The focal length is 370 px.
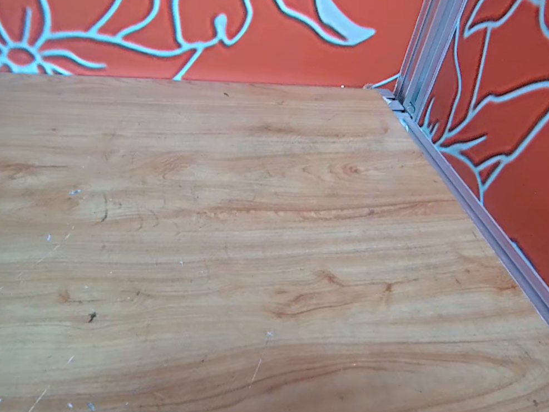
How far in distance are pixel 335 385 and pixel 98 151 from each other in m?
0.250

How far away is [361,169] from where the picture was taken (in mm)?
342

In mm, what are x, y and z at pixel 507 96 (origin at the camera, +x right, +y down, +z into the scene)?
(235, -102, 374)

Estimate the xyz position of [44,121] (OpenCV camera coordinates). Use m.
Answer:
(-0.197, -0.068, 0.333)

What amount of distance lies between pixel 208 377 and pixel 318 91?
33.7 cm

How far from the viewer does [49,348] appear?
19.2cm

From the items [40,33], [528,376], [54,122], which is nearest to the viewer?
[528,376]

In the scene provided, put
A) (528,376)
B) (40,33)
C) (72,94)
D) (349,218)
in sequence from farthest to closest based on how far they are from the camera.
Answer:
(40,33), (72,94), (349,218), (528,376)

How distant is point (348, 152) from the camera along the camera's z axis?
359mm

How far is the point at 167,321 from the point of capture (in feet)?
0.693

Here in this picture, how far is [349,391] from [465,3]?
16.64 inches

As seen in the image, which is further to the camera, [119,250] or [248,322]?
[119,250]

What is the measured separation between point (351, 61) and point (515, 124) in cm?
20.4

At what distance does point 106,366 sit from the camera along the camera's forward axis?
0.189m

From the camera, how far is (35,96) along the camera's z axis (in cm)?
35.9

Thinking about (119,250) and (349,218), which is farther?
(349,218)

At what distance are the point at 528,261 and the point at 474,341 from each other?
170 millimetres

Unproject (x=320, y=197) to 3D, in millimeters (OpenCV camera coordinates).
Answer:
(38, -6, 305)

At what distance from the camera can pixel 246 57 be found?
45.3 cm

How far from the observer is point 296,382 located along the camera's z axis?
0.194 meters

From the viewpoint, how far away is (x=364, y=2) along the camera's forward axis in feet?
1.444

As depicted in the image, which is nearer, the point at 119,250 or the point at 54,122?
the point at 119,250

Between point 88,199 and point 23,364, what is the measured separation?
0.117m
